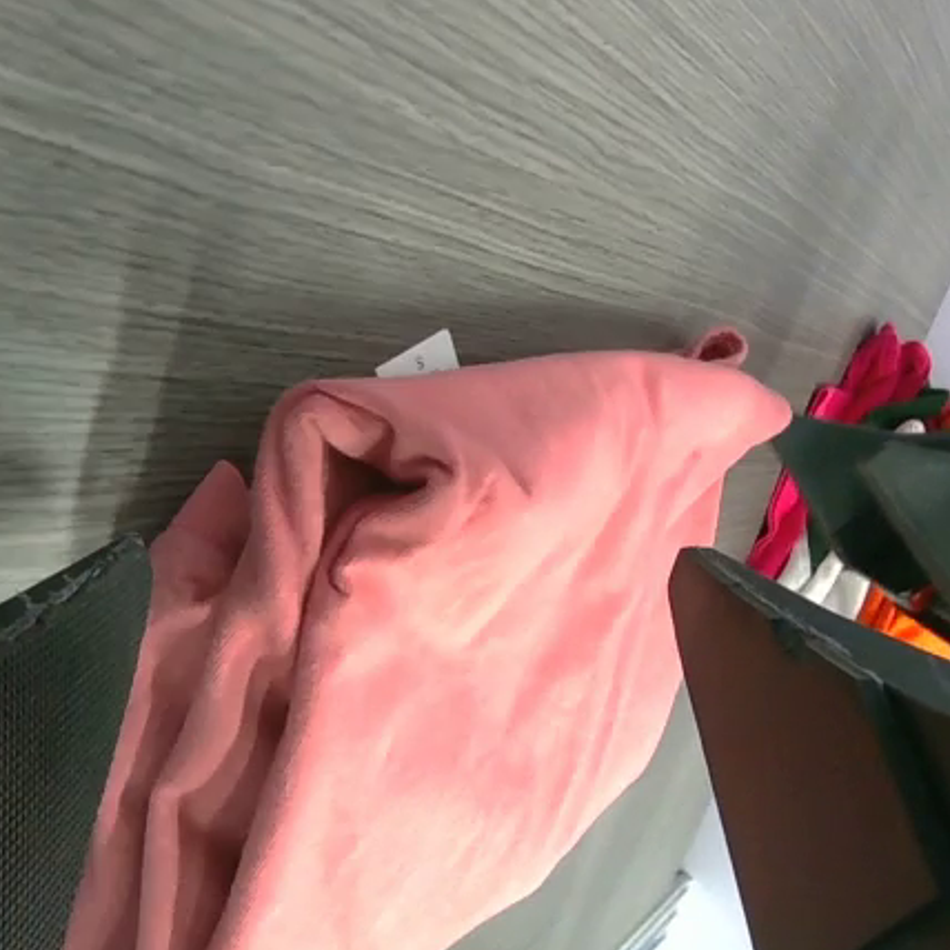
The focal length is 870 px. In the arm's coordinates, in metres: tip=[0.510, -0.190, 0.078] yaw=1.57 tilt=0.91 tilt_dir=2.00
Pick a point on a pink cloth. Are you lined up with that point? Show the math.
Pink cloth: pixel (407, 658)
Where the gripper would land if it went straight down: (332, 507)
Error right in the image ≈ 0.015 m
Error up in the image ≈ -0.047 m
Image right, in the arm's axes = (cos(yaw), sin(yaw)) = (cos(1.57), sin(1.57)) = (0.001, 1.000)
Image up, in the arm's axes = (-sin(yaw), cos(yaw)) = (-1.000, 0.001)
Move = error right * image right + error up * image up = 0.015 * (0.001, 1.000) + (-0.047) * (-1.000, 0.001) = (0.047, 0.015) m
New position = tip + move = (0.510, -0.190) + (0.047, 0.015) = (0.557, -0.175) m
Distance to move = sqrt(0.047^2 + 0.015^2) = 0.049 m
Lined up (within 0.02 m)? 0.049 >= 0.02, so no
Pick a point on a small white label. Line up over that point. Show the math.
Small white label: pixel (438, 347)
Where the gripper would land if it went straight down: (332, 507)
Error right in the image ≈ 0.067 m
Error up in the image ≈ 0.000 m
Image right, in the arm's axes = (cos(yaw), sin(yaw)) = (cos(1.57), sin(1.57)) = (0.001, 1.000)
Image up, in the arm's axes = (-sin(yaw), cos(yaw)) = (-1.000, 0.001)
Move = error right * image right + error up * image up = 0.067 * (0.001, 1.000) + 0.000 * (-1.000, 0.001) = (0.000, 0.067) m
New position = tip + move = (0.510, -0.190) + (0.000, 0.067) = (0.510, -0.123) m
Distance to move = sqrt(0.000^2 + 0.067^2) = 0.067 m
Lined up to begin with (within 0.02 m)? 0.067 >= 0.02, so no
